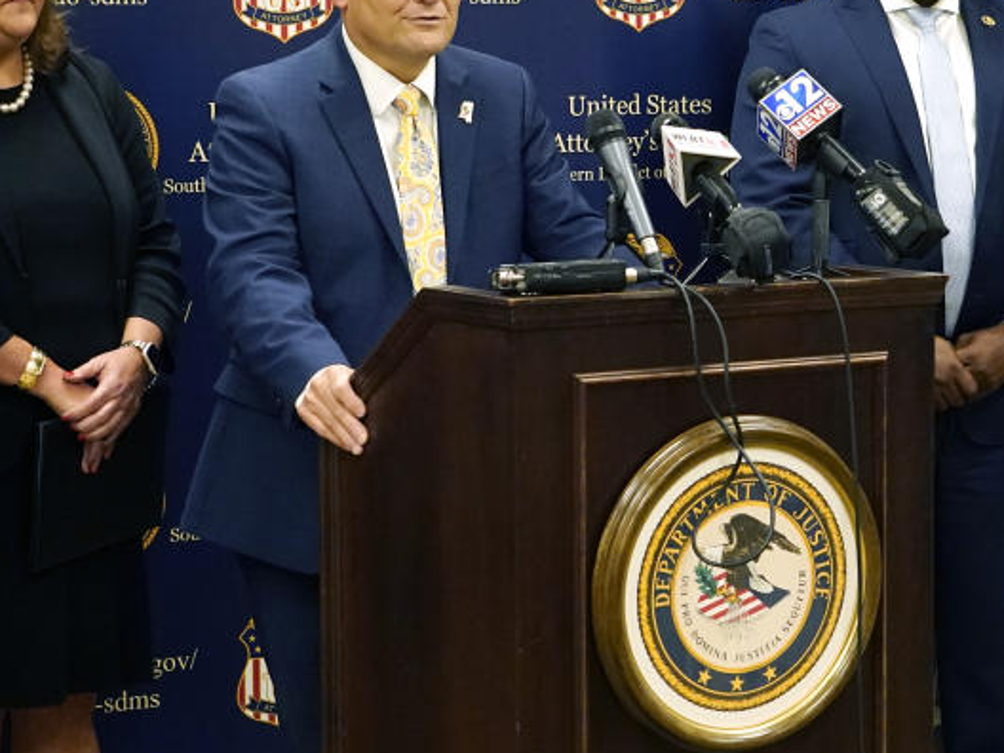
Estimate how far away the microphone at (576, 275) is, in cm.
205.9
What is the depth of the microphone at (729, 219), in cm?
214.6
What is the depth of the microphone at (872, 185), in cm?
231.6
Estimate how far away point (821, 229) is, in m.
2.256
